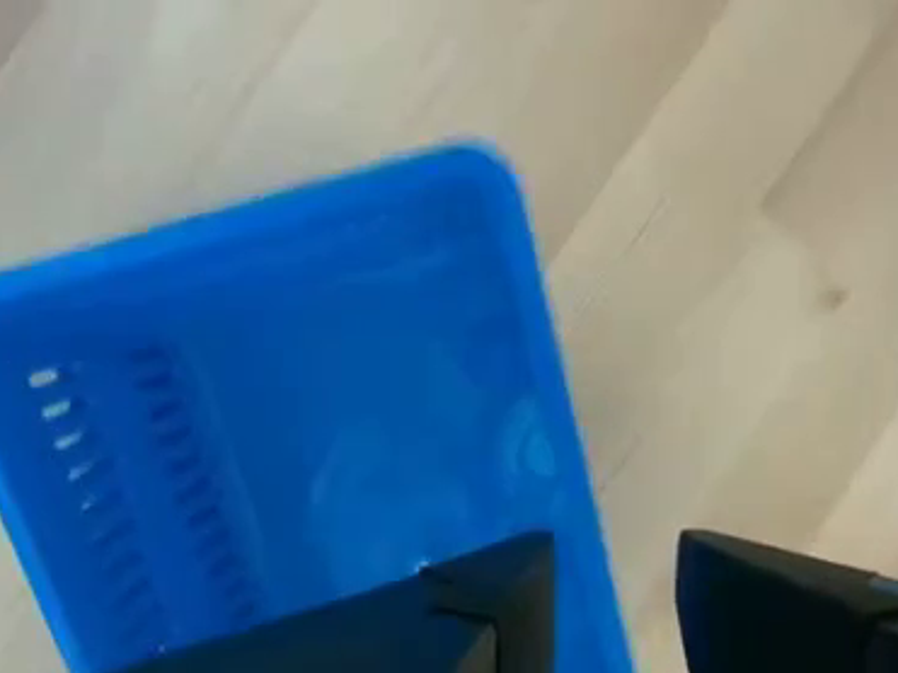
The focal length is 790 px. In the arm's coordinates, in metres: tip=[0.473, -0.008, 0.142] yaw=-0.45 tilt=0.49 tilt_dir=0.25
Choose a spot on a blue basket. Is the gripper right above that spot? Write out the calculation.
Blue basket: pixel (257, 388)
Spot straight below the gripper: (403, 488)
Gap right in the image ≈ -0.041 m
Gap up in the image ≈ 0.030 m
Image right, in the arm's axes = (cos(yaw), sin(yaw)) = (cos(-0.45), sin(-0.45)) = (0.900, -0.435)
Image up, in the arm's axes = (-sin(yaw), cos(yaw)) = (0.435, 0.900)
Move = gap right × image right + gap up × image up = -0.041 × (0.900, -0.435) + 0.030 × (0.435, 0.900) = (-0.024, 0.045) m
Target = tip + move = (0.473, -0.008) + (-0.024, 0.045) = (0.449, 0.037) m
Distance to move = √((-0.024)² + 0.045²) = 0.051 m
Lined up (within 0.02 m)? 0.051 ≥ 0.02, so no
